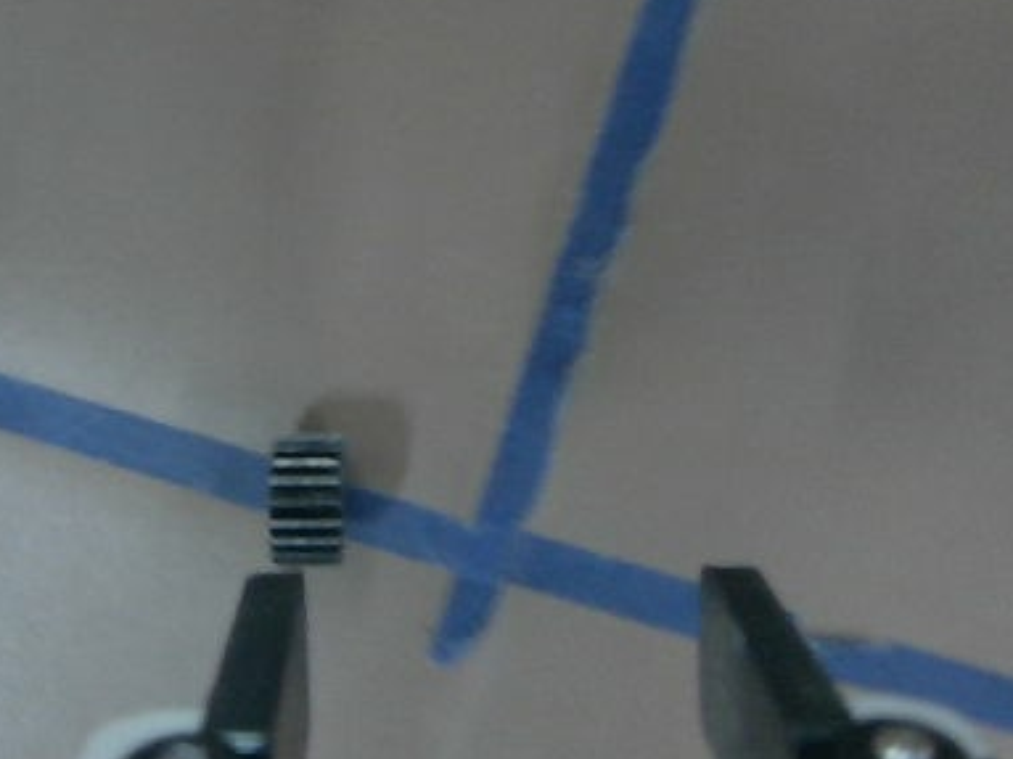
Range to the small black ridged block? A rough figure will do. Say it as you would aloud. Twenty-two centimetres.
